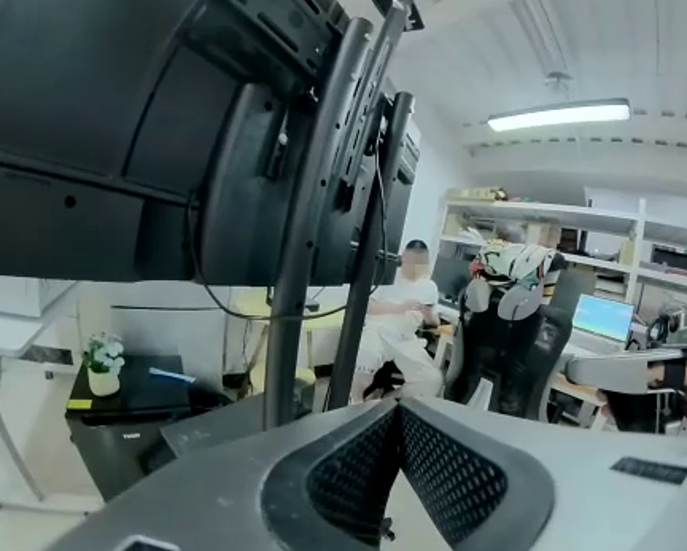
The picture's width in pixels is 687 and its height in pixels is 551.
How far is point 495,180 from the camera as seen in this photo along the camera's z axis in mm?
2696

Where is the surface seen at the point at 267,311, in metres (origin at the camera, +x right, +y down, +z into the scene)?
(-0.374, 0.174, 1.198)

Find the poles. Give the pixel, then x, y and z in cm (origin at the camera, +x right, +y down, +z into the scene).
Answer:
[302,271], at (-6.0, -0.6, 36.4)

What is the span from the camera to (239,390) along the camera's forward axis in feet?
5.004

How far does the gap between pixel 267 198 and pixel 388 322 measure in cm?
133.5

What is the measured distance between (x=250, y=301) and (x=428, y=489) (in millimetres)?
1338

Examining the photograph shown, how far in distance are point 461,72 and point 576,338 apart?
2.425 meters

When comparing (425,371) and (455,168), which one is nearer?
(425,371)

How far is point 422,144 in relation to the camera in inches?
85.29

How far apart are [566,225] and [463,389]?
82.49 inches

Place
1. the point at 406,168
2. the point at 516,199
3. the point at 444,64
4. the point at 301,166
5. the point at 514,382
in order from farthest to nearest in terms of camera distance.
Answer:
the point at 516,199 > the point at 444,64 > the point at 514,382 > the point at 406,168 > the point at 301,166

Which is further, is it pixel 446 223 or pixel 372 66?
pixel 446 223

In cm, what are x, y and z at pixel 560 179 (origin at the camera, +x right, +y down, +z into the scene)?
(245.1, -115.6, 195.6)

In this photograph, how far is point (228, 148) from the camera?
0.332 metres

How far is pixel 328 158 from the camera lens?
0.342 metres

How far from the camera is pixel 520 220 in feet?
7.115

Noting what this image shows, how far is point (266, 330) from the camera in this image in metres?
1.447

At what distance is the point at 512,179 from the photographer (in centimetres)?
245.6
